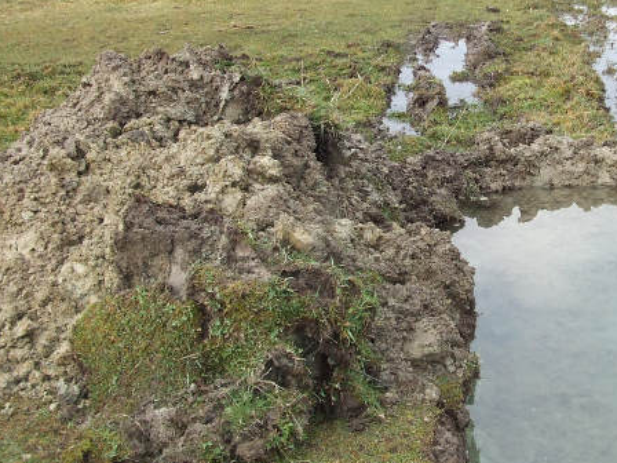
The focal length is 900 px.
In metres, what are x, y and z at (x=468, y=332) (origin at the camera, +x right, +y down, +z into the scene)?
(1.12, 0.71, 6.22)

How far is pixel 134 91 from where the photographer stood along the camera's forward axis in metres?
7.22

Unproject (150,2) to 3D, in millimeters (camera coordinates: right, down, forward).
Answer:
(-2602, -3815, 15302)

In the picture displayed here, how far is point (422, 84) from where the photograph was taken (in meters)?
10.5

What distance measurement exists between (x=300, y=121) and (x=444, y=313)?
1.95 m

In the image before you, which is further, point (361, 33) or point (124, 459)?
point (361, 33)

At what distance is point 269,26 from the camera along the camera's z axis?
1335cm

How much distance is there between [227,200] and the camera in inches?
231

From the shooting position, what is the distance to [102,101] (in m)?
7.04

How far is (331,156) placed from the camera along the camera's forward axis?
23.8 ft

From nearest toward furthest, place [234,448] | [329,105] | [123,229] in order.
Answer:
1. [234,448]
2. [123,229]
3. [329,105]

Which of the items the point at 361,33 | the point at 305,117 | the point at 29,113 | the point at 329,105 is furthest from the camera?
the point at 361,33

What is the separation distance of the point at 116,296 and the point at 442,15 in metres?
9.31

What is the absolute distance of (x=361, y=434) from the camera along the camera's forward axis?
495cm

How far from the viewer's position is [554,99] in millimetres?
9803

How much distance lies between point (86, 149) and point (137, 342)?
6.12 feet

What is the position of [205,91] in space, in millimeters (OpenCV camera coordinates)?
(-837, -1152, 7542)

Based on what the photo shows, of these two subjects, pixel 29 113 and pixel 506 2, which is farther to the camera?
pixel 506 2

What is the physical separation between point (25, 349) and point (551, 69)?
24.2 ft

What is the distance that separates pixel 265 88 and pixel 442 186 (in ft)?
6.14

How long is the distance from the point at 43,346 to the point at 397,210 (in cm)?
315

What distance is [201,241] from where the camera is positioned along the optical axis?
17.9 ft

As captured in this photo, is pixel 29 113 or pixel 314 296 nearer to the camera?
pixel 314 296
